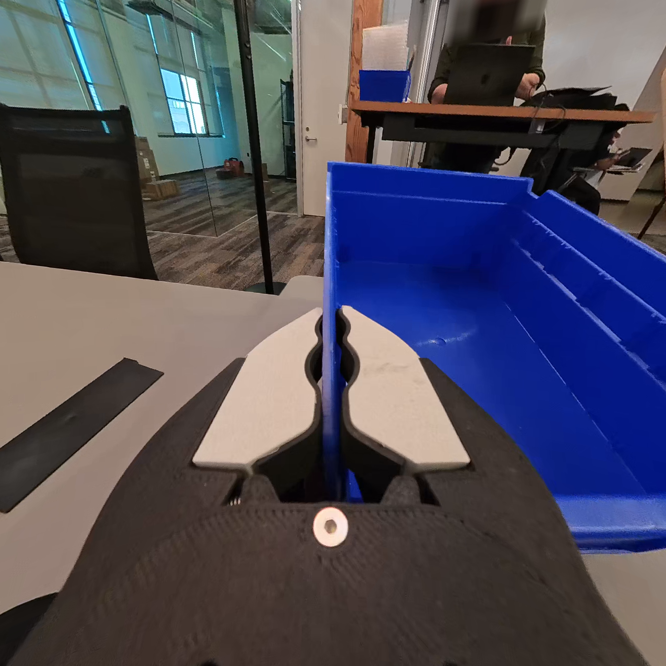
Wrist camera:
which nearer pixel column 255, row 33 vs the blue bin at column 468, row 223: blue bin at column 468, row 223
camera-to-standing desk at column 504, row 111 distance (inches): 45.2
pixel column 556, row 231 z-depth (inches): 9.6
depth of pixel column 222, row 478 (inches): 2.4
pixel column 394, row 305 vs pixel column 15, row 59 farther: pixel column 15, row 59
